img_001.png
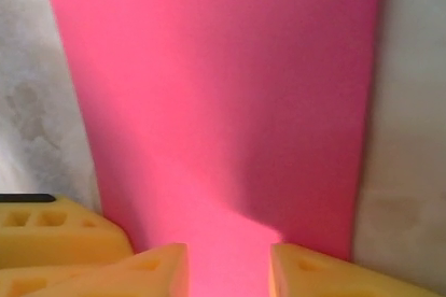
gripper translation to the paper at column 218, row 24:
left: 3 mm / up: 49 mm / forward: 18 mm
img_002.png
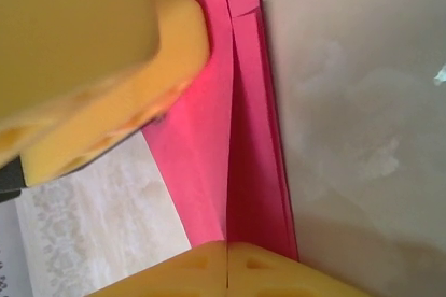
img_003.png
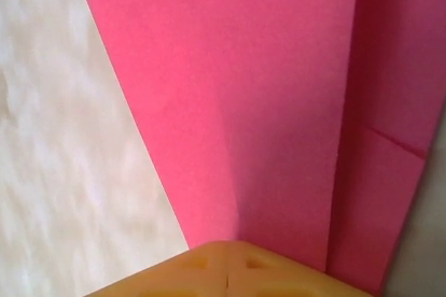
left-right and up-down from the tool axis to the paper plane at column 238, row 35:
right: 2 mm / up: 49 mm
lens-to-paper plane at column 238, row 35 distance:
82 mm
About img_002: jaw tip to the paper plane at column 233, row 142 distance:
27 mm
